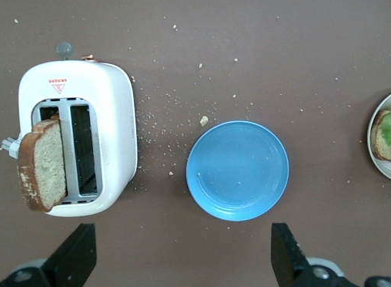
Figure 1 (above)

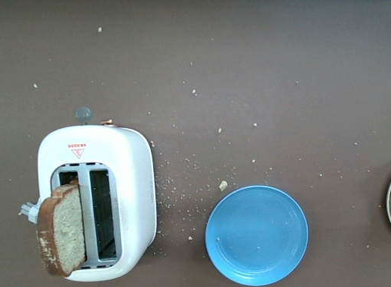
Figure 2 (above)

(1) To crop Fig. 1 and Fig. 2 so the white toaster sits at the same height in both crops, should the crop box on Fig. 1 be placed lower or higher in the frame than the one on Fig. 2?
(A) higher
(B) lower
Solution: A
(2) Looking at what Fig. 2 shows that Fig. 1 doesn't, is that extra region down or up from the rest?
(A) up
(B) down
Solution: A
